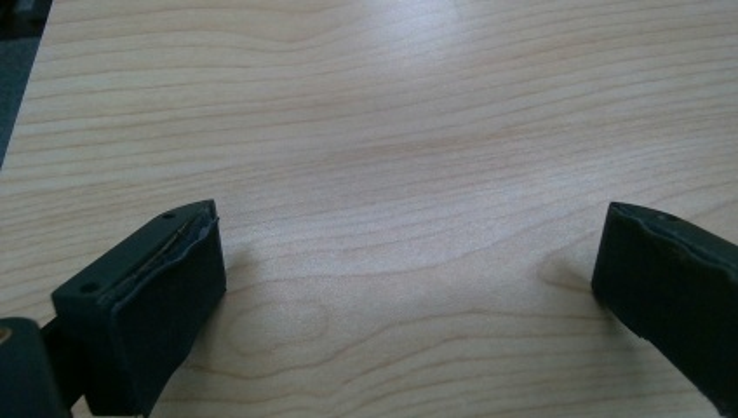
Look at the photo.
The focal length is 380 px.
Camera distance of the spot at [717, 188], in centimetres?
10.7
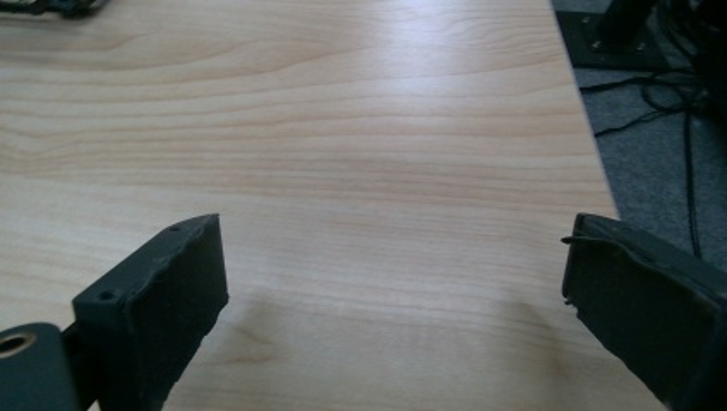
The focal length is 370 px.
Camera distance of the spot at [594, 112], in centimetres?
114.9
